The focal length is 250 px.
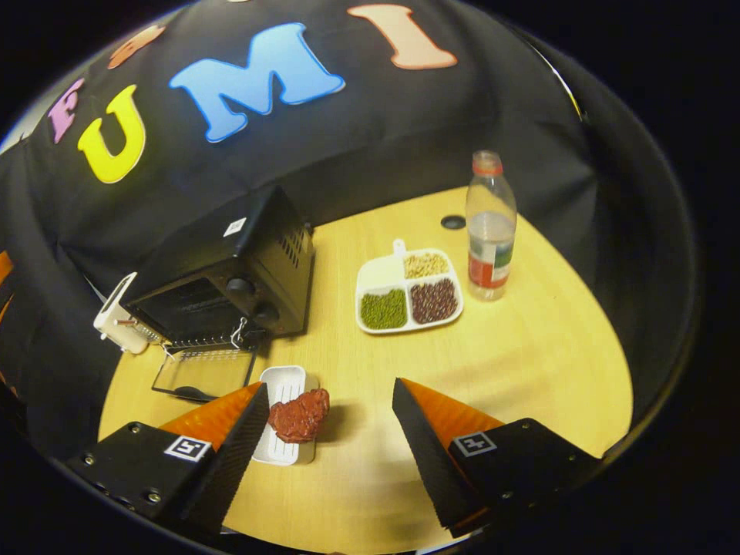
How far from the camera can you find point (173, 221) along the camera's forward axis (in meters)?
0.498

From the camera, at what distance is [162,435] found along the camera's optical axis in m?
0.048

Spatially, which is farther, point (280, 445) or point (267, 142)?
point (267, 142)

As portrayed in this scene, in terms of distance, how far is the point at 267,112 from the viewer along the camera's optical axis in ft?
1.229

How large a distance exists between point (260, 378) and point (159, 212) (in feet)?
1.917

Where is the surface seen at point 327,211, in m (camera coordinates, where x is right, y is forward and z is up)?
(-0.097, 0.571, 0.181)

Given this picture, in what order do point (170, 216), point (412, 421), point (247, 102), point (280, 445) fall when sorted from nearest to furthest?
point (412, 421), point (280, 445), point (247, 102), point (170, 216)

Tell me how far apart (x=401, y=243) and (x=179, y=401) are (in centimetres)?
57.0

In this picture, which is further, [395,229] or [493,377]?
[395,229]

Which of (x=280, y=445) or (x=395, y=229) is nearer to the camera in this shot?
(x=280, y=445)

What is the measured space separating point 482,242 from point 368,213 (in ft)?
1.235

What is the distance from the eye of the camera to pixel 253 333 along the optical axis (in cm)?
35.5

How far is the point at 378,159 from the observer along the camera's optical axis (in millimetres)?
490

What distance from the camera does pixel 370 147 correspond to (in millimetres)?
467

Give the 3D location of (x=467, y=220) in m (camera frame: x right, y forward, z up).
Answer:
(0.114, 0.262, 0.074)

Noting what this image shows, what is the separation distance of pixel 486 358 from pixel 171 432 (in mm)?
312

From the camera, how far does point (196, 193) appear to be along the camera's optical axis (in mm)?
469

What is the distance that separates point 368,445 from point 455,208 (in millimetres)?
517

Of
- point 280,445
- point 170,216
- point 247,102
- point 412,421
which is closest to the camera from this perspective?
point 412,421

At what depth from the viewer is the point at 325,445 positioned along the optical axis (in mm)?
230

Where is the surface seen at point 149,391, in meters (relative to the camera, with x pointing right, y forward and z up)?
(-0.516, 0.351, -0.323)

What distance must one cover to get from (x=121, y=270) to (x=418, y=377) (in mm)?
918

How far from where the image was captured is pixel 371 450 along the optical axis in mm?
217
